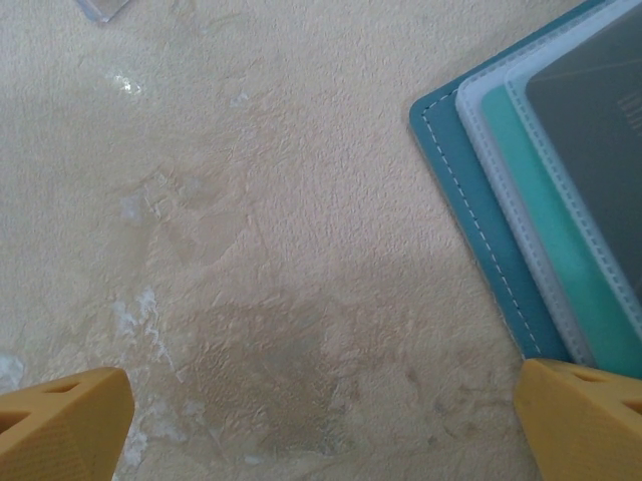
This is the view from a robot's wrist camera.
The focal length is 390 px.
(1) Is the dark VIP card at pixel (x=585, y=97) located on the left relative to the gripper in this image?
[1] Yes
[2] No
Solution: 2
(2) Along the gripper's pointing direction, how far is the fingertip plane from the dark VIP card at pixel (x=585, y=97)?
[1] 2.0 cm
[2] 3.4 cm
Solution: 1
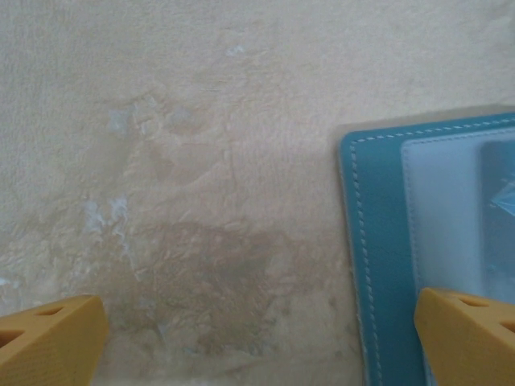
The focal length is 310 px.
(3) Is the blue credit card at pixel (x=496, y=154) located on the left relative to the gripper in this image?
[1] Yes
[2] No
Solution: 2
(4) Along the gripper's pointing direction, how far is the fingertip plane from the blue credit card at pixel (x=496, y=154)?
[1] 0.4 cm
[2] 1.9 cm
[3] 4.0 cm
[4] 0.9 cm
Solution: 2
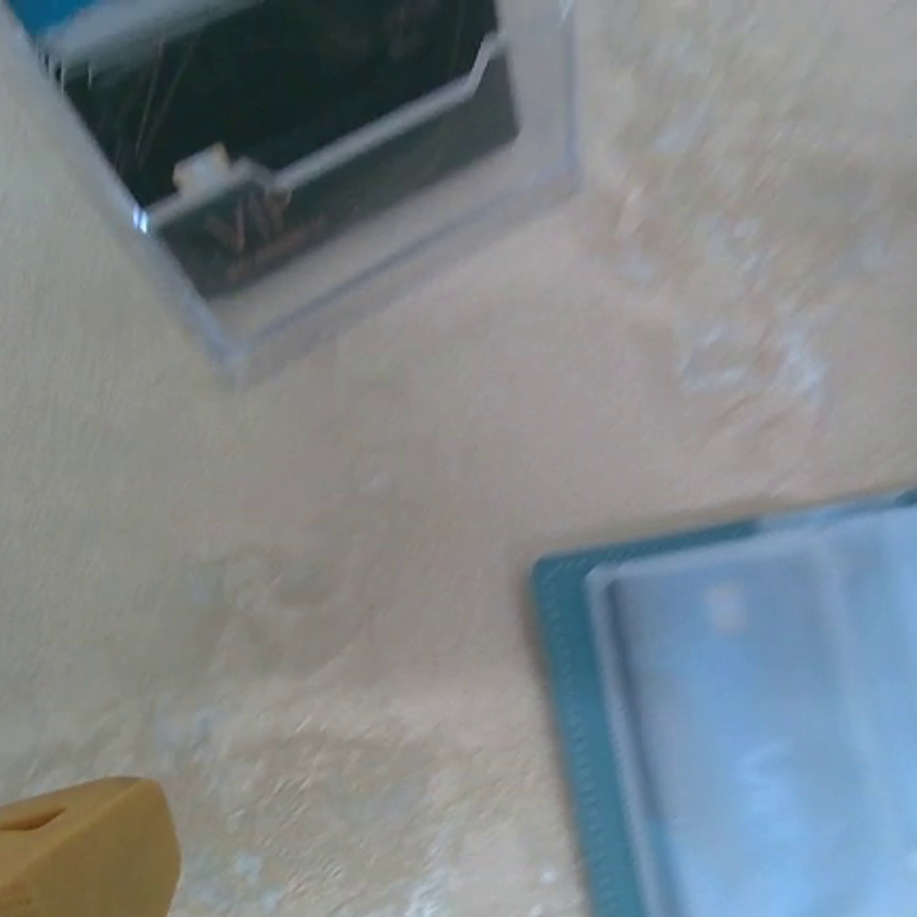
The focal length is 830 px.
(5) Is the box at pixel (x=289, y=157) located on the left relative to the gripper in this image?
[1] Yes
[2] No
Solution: 1
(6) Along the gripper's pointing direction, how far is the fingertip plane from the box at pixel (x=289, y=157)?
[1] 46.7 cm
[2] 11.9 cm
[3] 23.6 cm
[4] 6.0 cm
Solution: 2
